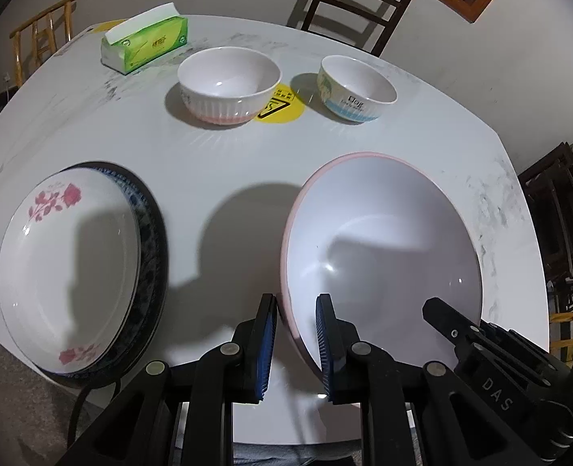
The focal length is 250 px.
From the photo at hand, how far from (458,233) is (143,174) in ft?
0.946

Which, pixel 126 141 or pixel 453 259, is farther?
pixel 126 141

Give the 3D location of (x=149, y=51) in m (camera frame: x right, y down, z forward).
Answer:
(-0.218, -0.284, 0.266)

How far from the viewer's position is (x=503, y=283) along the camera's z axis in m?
0.288

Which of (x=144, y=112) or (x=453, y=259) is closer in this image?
(x=453, y=259)

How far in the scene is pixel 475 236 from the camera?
30.4 cm

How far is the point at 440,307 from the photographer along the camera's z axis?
13.9 cm

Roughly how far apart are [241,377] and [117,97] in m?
0.372

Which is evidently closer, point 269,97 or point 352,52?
point 269,97

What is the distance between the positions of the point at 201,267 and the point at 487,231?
43.0 centimetres

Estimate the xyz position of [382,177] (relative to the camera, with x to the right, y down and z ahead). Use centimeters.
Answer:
(6.5, -3.8, 15.7)

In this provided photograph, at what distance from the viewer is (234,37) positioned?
0.361 m

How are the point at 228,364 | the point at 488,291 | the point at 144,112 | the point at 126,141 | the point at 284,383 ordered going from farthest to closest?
the point at 488,291 → the point at 144,112 → the point at 126,141 → the point at 284,383 → the point at 228,364

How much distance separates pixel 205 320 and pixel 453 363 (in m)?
0.185

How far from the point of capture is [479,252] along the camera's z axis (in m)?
0.293

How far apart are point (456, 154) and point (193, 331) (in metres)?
0.501

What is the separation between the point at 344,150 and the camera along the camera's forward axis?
11.48 inches

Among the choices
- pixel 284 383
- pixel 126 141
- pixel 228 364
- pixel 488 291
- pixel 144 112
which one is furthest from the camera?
pixel 488 291

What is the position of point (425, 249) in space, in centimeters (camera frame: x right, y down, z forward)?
(11.2, 1.3, 17.7)

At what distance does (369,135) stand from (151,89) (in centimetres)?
31.7

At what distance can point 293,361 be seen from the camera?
18.6 centimetres

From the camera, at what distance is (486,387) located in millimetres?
64

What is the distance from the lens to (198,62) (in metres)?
0.229
